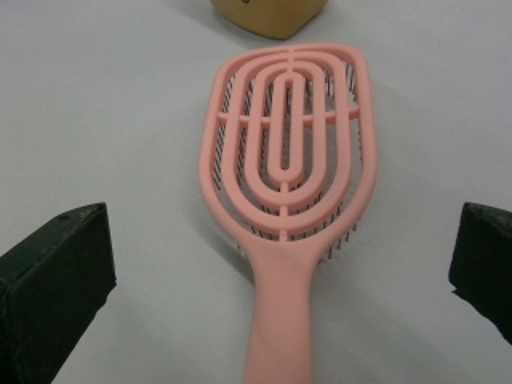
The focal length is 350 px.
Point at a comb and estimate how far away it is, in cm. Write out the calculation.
Position in the image: (288, 175)
Endpoints: (217, 221), (364, 208)
Size in pixels = sqrt((364 - 217)^2 + (221 - 208)^2) = 148 px
Real size: about 5.6 cm
Depth = focal length * real size / size in pixels = 350 * 5.6 / 148 = 13.2 cm
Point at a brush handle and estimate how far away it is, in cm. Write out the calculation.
Position in the image: (279, 364)
Endpoints: (253, 319), (309, 319)
Size in pixels = 309 - 253 = 56 px
Real size: about 1.9 cm
Depth = focal length * real size / size in pixels = 350 * 1.9 / 56 = 11.9 cm
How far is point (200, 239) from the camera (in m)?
0.16
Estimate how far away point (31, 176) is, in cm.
18.9
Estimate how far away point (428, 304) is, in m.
0.14
